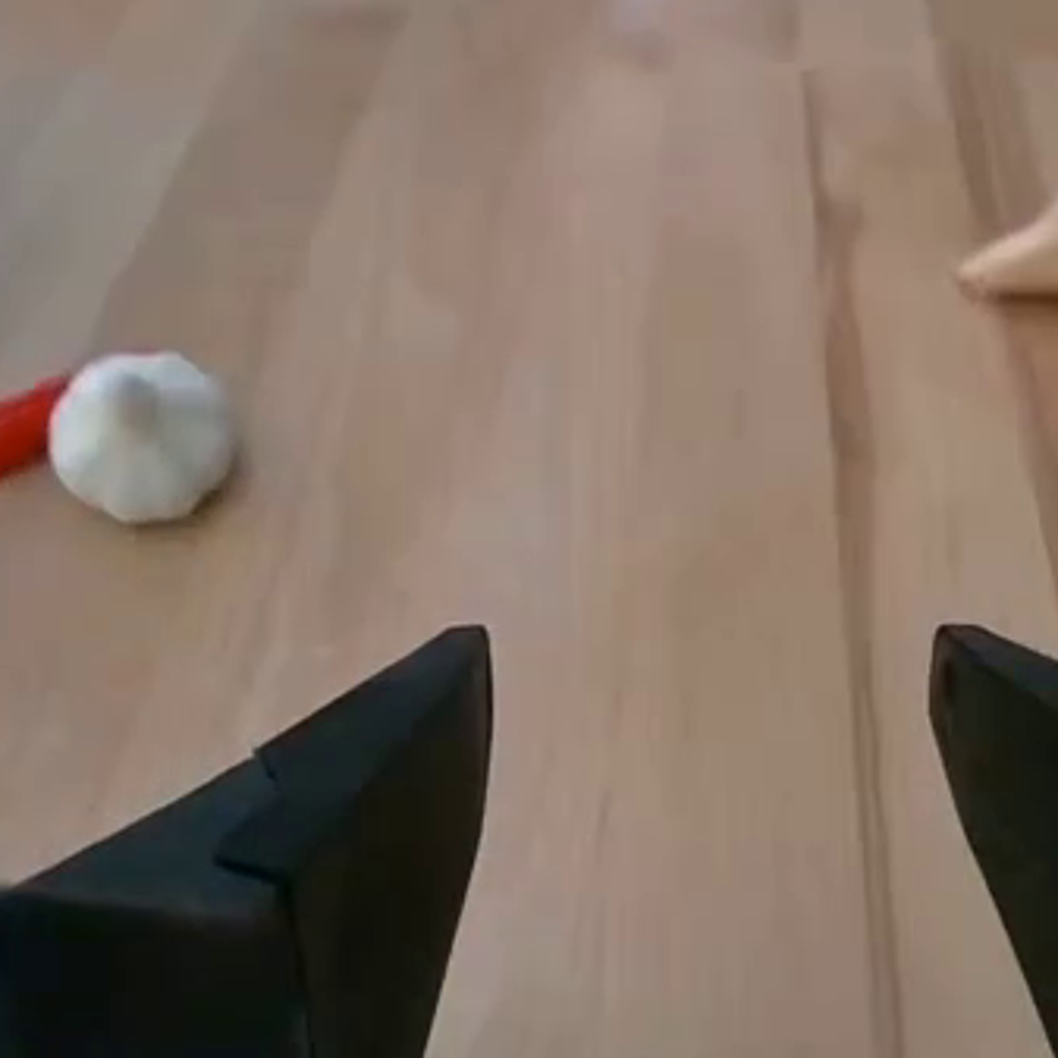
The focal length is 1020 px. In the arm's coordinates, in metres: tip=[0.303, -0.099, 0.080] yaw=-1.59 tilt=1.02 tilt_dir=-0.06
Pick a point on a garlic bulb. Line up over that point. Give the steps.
Garlic bulb: at (142, 434)
Going straight down, the gripper lands at: (643, 932)
Offset right in the picture ~ -0.105 m
Offset up in the picture ~ 0.088 m
Picture right, in the arm's axes = (cos(yaw), sin(yaw)) = (cos(-1.59), sin(-1.59)) = (-0.019, -1.000)
Picture up, in the arm's axes = (-sin(yaw), cos(yaw)) = (1.000, -0.019)
Move = offset right * picture right + offset up * picture up = -0.105 * (-0.019, -1.000) + 0.088 * (1.000, -0.019) = (0.090, 0.103) m
Goal = tip + move = (0.303, -0.099) + (0.090, 0.103) = (0.393, 0.004) m
Distance to move = sqrt(0.090**2 + 0.103**2) = 0.137 m
Lined up already (within 0.02 m)? 0.137 >= 0.02, so no
